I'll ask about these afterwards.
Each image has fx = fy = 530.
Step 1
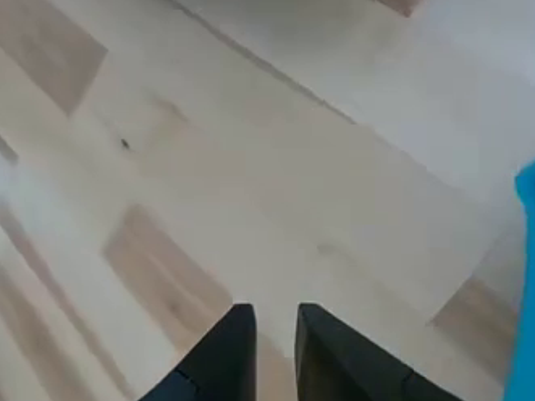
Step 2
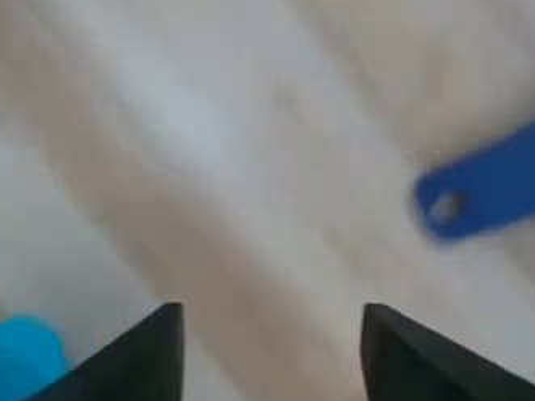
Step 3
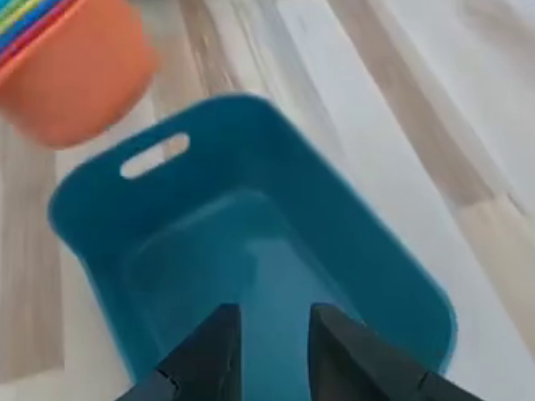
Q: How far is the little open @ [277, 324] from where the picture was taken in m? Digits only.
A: 0.314
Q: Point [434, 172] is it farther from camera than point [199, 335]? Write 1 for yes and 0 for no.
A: 1
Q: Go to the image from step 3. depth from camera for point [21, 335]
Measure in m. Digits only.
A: 0.333
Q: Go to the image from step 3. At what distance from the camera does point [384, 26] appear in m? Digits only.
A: 0.471
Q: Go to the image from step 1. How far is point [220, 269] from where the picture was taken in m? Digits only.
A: 0.237
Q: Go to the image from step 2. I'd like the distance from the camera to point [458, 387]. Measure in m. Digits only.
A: 0.070
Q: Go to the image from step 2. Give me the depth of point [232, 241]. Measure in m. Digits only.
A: 0.190
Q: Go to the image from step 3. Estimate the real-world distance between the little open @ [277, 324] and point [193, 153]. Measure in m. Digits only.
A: 0.120
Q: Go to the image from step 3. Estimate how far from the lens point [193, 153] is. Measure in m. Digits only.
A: 0.339
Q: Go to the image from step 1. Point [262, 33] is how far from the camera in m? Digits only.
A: 0.238
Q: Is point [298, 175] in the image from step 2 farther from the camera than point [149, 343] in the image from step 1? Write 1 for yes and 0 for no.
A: 0
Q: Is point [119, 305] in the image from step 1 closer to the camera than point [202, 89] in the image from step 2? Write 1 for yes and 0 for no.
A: 0
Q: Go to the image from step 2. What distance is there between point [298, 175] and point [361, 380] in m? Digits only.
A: 0.079
